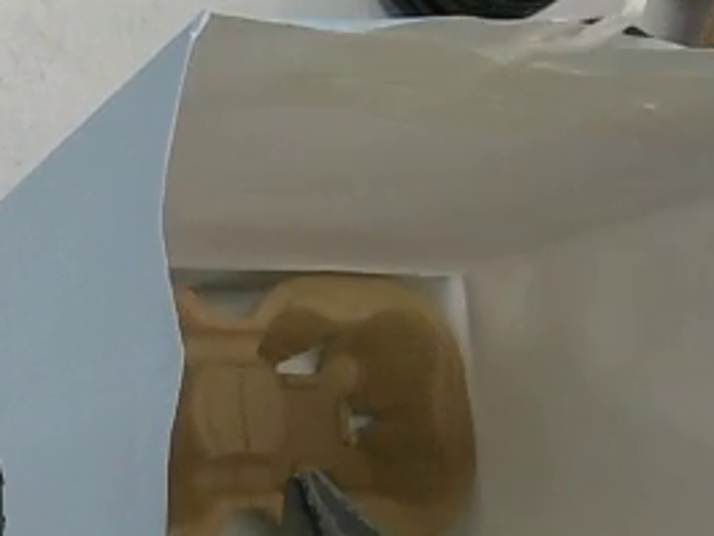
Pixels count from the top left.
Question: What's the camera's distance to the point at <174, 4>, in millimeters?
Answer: 461 millimeters.

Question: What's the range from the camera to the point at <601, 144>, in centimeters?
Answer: 27.4 centimeters.

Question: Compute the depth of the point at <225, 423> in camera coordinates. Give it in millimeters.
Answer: 392 millimeters.

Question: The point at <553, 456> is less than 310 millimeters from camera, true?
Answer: No.

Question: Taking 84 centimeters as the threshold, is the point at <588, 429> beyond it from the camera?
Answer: No.

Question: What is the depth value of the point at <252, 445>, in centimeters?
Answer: 39.9 centimeters.

